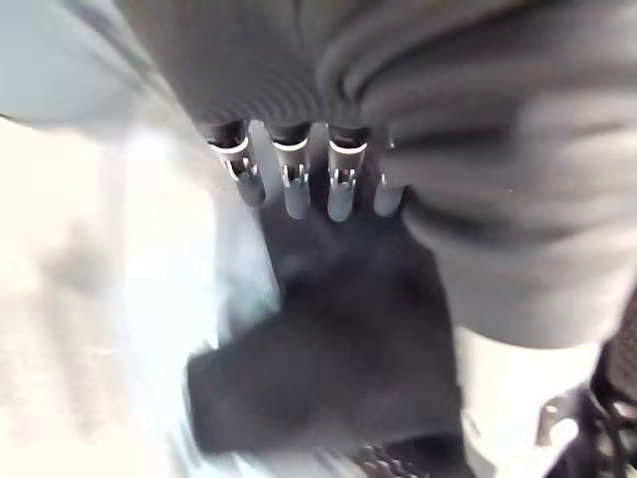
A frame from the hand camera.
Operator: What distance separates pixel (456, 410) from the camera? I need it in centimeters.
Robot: 16.2 centimeters
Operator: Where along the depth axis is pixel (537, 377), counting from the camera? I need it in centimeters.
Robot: 8.4 centimeters
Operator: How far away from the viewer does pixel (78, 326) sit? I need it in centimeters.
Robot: 38.0 centimeters
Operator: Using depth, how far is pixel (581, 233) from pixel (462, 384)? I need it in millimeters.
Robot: 73 millimeters
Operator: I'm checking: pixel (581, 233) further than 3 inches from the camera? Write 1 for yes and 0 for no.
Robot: 0
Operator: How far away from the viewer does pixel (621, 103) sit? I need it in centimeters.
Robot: 4.1 centimeters
